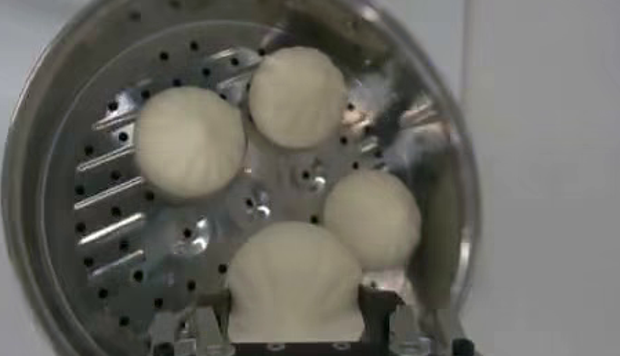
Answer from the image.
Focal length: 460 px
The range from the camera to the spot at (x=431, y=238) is 13.1 in.
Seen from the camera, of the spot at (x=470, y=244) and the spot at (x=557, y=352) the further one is the spot at (x=557, y=352).
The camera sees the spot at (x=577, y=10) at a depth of 24.7 in.
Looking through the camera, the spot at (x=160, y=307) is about 11.7 in away.
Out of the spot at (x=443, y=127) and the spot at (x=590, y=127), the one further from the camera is the spot at (x=590, y=127).
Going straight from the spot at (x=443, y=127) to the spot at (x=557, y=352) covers 13.2 in.
